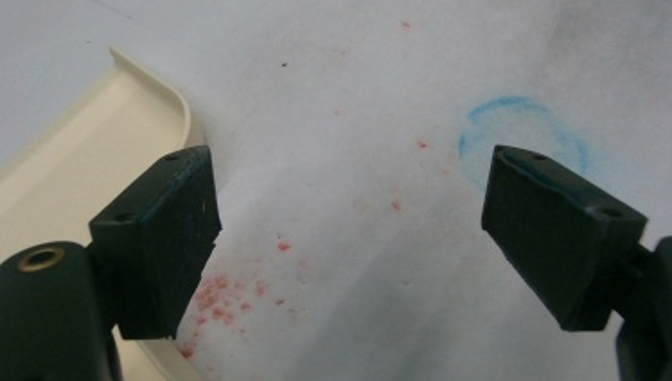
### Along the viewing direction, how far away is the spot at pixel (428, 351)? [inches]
Looking through the camera, the spot at pixel (428, 351) is about 4.9 in away.

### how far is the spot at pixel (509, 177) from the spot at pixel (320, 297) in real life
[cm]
Measured in 3D, the distance from the spot at pixel (320, 297) to the spot at pixel (509, 177) is 7.6 cm.

